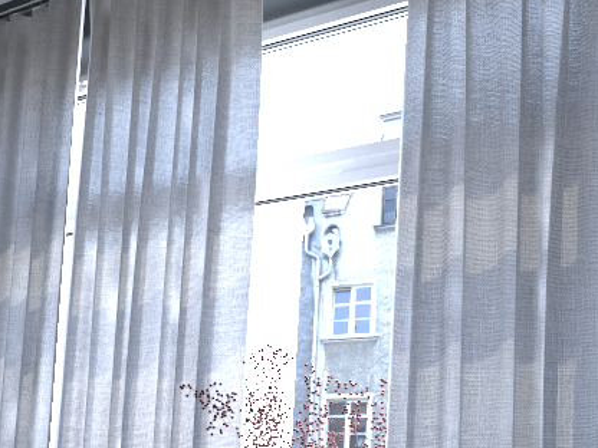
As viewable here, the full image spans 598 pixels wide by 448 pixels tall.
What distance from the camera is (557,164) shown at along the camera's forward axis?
2685mm

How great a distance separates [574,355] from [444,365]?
0.31m

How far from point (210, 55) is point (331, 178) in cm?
48

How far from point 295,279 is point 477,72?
38.1 inches

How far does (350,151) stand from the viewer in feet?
11.6

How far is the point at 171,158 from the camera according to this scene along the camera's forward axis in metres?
3.46

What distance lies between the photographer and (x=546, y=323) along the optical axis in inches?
103

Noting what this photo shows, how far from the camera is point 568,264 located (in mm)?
2622

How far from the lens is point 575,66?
2721 mm

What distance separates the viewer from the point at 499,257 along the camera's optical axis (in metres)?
2.75

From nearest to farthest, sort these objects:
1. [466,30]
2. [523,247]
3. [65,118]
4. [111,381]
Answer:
[523,247], [466,30], [111,381], [65,118]

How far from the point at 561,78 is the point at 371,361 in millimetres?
986

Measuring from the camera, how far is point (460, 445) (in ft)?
8.78

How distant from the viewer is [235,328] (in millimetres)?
3186

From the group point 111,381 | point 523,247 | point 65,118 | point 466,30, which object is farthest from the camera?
point 65,118

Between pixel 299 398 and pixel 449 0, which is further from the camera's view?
pixel 299 398

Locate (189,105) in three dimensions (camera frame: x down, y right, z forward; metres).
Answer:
(-0.32, -0.29, 3.42)

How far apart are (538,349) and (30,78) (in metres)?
1.97

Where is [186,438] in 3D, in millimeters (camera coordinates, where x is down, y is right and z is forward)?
(536, -279, 3152)

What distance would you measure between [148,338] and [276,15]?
3.62ft

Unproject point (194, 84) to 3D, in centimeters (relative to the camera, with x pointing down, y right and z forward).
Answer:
(-37, -28, 339)

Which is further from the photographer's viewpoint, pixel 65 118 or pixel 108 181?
pixel 65 118

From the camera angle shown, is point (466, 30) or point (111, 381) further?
point (111, 381)
